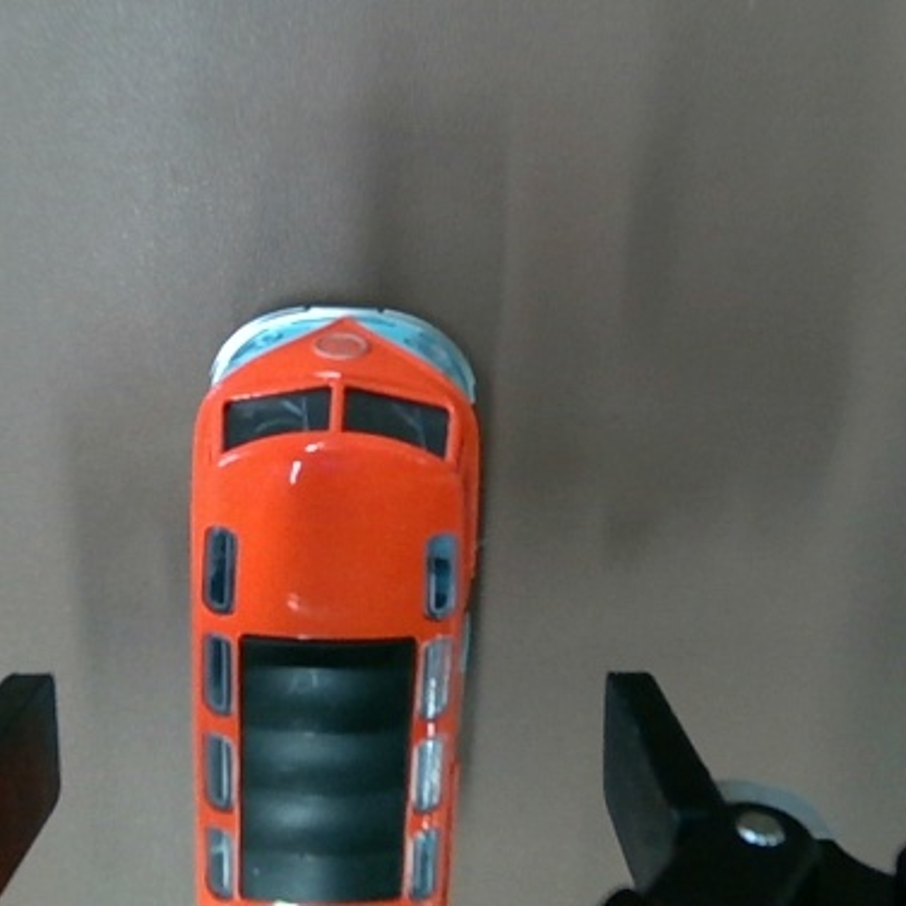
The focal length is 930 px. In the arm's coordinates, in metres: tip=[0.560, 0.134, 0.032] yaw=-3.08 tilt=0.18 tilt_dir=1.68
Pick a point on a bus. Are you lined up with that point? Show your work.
Bus: pixel (330, 604)
Where the gripper would land: (333, 691)
Error right in the image ≈ 0.001 m
Error up in the image ≈ 0.026 m
Image right, in the arm's axes = (cos(yaw), sin(yaw)) = (cos(-3.08), sin(-3.08)) = (-0.998, -0.062)
Image up, in the arm's axes = (-sin(yaw), cos(yaw)) = (0.062, -0.998)
Move = error right × image right + error up × image up = 0.001 × (-0.998, -0.062) + 0.026 × (0.062, -0.998) = (0.001, -0.026) m
Target = tip + move = (0.560, 0.134) + (0.001, -0.026) = (0.561, 0.108) m
Length of the move = √(0.001² + (-0.026)²) = 0.026 m
Lined up (within 0.02 m)? 0.026 ≥ 0.02, so no
